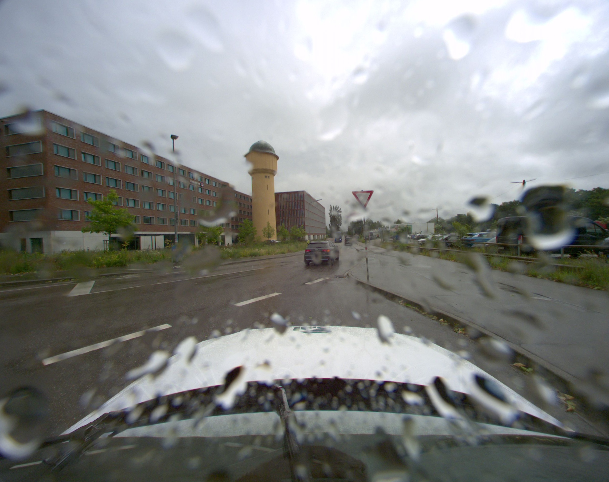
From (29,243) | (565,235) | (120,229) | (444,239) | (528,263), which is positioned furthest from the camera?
(29,243)

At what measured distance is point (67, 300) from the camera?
6.00 meters

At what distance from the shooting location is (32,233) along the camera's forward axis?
105 ft

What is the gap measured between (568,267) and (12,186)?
56895mm

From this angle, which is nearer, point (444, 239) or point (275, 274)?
point (275, 274)

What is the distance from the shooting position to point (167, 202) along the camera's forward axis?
50800 millimetres

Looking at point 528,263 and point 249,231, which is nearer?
point 528,263

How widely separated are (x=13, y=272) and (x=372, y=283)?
1896 centimetres

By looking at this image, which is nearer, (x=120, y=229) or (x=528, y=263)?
(x=528, y=263)

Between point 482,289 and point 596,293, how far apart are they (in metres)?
2.20

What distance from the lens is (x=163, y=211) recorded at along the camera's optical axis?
49.5 metres

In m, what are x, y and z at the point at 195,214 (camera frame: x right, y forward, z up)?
(-29.41, 59.38, 6.45)

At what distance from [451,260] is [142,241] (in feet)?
169

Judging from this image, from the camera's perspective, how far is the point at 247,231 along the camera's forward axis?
122ft

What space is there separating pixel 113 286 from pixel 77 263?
950cm

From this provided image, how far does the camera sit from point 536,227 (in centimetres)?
1252

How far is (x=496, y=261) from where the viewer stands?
9134mm

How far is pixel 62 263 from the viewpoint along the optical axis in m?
13.8

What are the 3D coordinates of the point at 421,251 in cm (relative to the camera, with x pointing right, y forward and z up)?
(938, 1898, -96)

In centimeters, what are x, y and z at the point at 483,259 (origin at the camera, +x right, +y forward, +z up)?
(730, 952, -84)

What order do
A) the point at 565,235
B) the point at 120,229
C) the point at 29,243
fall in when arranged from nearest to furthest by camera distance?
the point at 565,235
the point at 120,229
the point at 29,243

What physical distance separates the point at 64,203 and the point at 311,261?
40.8 metres

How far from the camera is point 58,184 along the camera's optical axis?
32.0m
